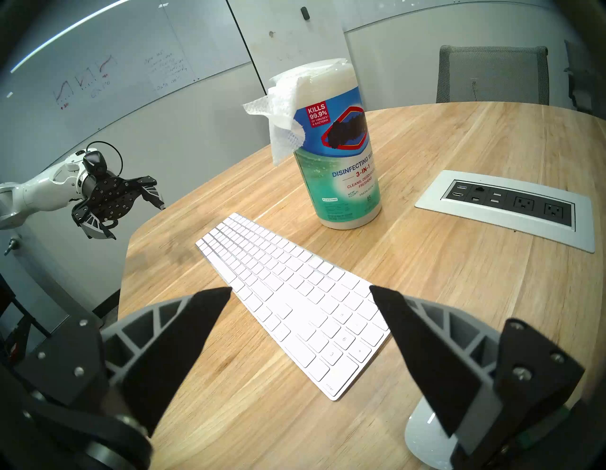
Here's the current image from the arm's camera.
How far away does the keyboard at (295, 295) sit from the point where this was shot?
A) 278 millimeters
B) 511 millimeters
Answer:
A
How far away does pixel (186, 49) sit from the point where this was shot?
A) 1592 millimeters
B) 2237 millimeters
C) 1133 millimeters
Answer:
A
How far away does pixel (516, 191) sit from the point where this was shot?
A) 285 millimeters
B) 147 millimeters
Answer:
A
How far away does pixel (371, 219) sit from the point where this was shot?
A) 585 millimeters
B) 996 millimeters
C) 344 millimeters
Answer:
C
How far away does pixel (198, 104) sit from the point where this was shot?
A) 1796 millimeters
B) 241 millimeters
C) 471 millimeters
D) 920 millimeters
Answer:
A
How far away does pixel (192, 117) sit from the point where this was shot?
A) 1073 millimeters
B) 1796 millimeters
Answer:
B
